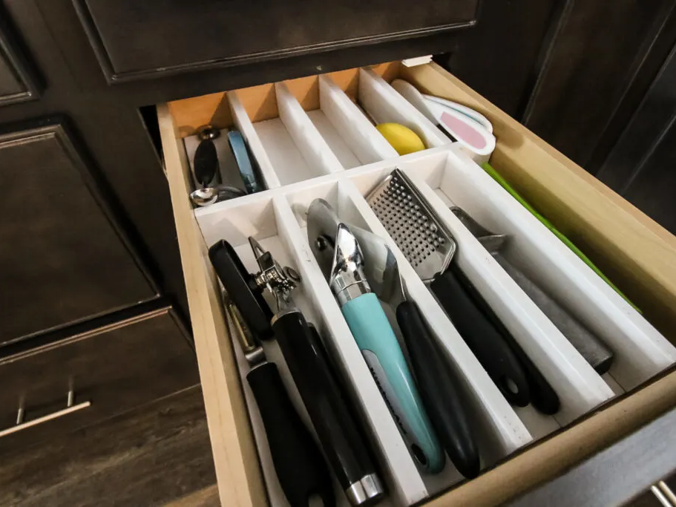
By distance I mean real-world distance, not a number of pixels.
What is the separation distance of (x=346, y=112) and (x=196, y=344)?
1.34 feet

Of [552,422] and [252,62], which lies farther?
[252,62]

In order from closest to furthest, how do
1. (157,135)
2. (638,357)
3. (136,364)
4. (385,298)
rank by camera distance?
1. (638,357)
2. (385,298)
3. (157,135)
4. (136,364)

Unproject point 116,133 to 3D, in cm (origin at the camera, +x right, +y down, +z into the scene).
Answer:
(-28, -15, 55)

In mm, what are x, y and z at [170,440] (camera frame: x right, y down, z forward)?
(-396, 442, 1023)

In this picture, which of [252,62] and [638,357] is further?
[252,62]

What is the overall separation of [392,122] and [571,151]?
1.84 ft

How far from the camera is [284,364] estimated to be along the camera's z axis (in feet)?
1.47

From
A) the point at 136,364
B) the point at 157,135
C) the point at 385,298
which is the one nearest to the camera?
the point at 385,298

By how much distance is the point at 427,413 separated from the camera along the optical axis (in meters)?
0.36

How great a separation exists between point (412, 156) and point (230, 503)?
0.43m

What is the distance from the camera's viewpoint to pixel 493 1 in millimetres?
650

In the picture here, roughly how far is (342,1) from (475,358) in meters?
0.44

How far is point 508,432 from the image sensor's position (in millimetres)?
342

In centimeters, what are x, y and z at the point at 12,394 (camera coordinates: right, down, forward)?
(-57, 25, 77)

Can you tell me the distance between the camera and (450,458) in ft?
1.18

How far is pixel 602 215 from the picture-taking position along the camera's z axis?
46 cm

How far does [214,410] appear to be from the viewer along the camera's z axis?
34 cm

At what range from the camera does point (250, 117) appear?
0.71 metres

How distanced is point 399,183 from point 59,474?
101cm

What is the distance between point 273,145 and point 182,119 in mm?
143

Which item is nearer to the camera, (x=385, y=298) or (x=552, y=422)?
(x=552, y=422)

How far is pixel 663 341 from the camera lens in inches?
14.8
